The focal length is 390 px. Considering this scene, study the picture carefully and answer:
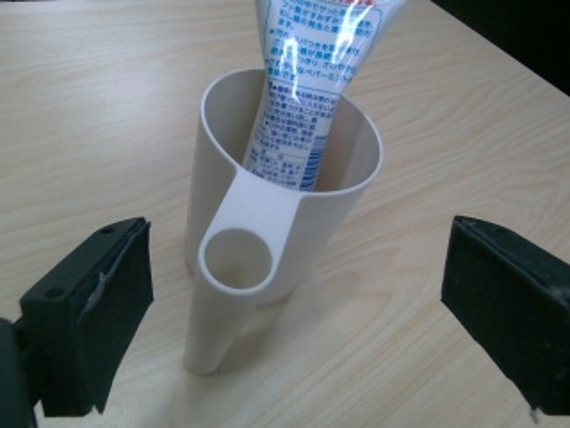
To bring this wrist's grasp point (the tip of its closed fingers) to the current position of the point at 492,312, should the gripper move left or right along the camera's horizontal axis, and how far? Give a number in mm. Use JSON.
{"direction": "right", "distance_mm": 40}

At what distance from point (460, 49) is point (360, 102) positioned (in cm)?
22.9

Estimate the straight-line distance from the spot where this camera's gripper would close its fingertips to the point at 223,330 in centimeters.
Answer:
4.3

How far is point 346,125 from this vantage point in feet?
0.58

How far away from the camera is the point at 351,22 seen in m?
0.14

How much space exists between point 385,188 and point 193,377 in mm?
194

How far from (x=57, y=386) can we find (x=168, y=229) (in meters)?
0.16

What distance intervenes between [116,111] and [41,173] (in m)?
0.07

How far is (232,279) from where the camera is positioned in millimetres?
125

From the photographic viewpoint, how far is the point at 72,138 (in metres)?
0.24

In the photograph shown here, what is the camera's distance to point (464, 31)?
0.54 m

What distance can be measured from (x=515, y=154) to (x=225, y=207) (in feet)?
1.17

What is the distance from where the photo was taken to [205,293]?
0.11m

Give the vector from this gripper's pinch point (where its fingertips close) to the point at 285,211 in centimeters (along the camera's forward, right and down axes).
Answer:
(0.8, -0.2, -0.8)

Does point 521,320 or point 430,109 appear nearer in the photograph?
point 521,320

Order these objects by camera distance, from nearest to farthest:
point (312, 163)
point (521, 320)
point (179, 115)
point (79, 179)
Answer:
point (521, 320) < point (312, 163) < point (79, 179) < point (179, 115)

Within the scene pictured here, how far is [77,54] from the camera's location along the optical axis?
29.3 centimetres

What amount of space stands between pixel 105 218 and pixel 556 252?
324mm

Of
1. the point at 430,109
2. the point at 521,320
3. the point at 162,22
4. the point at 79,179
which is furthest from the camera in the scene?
the point at 430,109

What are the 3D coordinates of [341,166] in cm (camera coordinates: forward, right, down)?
(18.3, 2.6, -2.2)

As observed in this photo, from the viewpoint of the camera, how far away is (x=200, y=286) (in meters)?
0.11

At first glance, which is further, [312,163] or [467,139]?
[467,139]

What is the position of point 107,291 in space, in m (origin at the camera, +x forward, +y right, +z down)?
(0.072, -0.034, 0.015)

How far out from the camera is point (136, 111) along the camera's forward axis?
274 millimetres

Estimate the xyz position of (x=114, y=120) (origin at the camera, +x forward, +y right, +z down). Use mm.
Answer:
(263, -119, -65)

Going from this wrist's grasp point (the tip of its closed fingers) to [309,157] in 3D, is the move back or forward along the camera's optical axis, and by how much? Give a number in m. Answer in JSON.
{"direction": "forward", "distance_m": 0.040}

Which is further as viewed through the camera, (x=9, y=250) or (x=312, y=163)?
(x=9, y=250)
